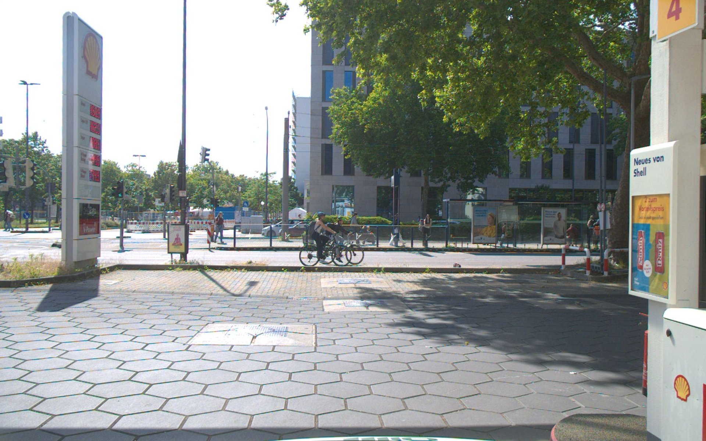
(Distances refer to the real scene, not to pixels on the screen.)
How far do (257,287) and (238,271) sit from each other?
2.99 meters

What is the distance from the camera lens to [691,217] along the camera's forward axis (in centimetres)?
344

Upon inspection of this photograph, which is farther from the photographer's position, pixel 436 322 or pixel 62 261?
pixel 62 261

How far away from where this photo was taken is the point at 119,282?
42.8 feet

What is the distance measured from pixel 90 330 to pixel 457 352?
4736mm

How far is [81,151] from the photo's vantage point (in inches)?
580

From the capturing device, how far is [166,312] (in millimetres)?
9423

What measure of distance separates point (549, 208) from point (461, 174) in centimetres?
2510

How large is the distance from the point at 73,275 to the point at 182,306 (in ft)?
13.6

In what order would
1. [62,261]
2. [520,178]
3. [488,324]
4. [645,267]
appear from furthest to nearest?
1. [520,178]
2. [62,261]
3. [488,324]
4. [645,267]

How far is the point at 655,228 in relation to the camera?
11.7 feet

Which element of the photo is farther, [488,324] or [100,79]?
[100,79]

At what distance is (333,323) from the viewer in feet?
29.2

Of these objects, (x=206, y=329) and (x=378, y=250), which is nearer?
(x=206, y=329)

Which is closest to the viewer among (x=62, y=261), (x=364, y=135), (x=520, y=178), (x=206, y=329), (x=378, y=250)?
(x=206, y=329)

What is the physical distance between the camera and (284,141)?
3626 cm

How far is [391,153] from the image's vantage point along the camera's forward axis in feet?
185

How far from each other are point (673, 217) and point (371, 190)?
63.4m

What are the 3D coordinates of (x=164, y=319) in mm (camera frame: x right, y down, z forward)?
(-2913, 1467, 8904)

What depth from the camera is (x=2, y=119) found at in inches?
695

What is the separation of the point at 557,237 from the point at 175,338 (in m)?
26.9

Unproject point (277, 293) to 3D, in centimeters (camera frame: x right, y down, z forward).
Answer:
(-169, 151, 1225)

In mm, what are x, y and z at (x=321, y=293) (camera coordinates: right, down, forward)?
(-790, 1544, 12508)
